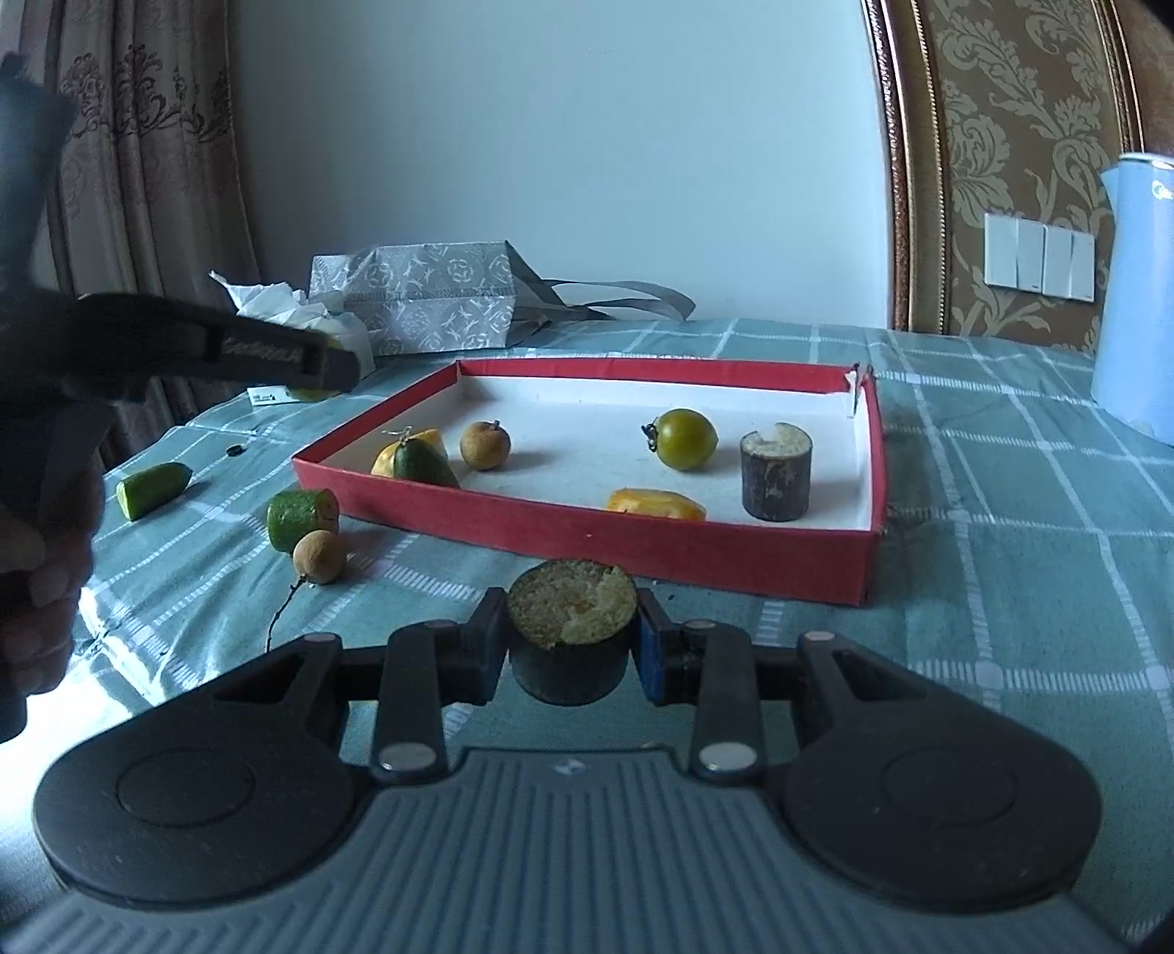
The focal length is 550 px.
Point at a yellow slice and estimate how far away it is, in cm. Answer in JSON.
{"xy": [655, 503], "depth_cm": 21.7}
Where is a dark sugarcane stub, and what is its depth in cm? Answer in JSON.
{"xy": [571, 632], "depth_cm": 11.4}
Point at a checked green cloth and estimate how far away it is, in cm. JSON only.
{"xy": [1028, 588], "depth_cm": 17.0}
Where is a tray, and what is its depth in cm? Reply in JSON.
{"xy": [588, 529], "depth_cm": 22.0}
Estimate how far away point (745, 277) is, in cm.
72.0
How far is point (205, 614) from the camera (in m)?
0.230
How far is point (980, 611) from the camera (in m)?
0.168
